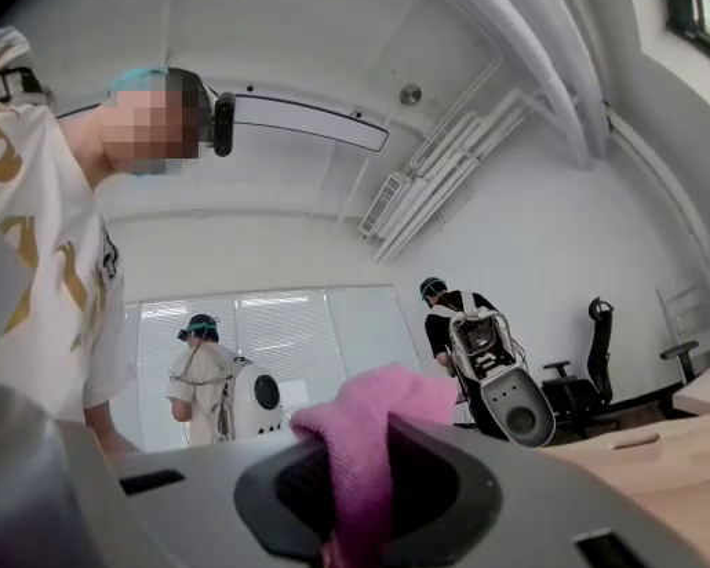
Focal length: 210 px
Prompt: How long would a straight line from the surface at (270, 341) to the surface at (508, 306) be (m)?
Response: 2.51

Prompt: How long would a straight line from the surface at (332, 258) to the surface at (392, 204) be (m)?
Response: 1.08

Prompt: How long would a straight line from the surface at (494, 232) to the surface at (480, 232) be (m)?
Response: 0.17

Prompt: In this picture, how far from the camera is the surface at (480, 232) (m)?
Response: 2.09

Prompt: depth from camera for the surface at (392, 204)
(Unit: m)
Response: 2.39

Prompt: Identify whichever of the surface at (332, 258) and the surface at (508, 306) lies farther from the camera.
Response: surface at (332, 258)

Prompt: Find the distance between the surface at (270, 341) and the camera. (Unit: m)
Response: 2.12

Prompt: Compute the depth of the surface at (491, 224) in camera coordinates. (Unit: m)
Response: 1.97

